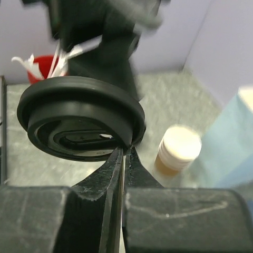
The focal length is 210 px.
the surface at <41, 204> ↔ the lid near <81, 116> distance ... 9.2 centimeters.
lens-to-surface at <40, 40> distance ... 63.3 centimeters.
nearest pick (the lid near <81, 116>, the surface at <235, 41>) ... The lid near <81, 116>.
the surface at <149, 148> distance to camera ... 60.7 centimeters.
distant one of the surface at <41, 36>, the surface at <41, 204> ... The surface at <41, 36>.
viewer distance to the surface at <129, 123> ... 13.9 centimeters.
lens-to-surface at <131, 216> distance ... 3.1 centimeters.
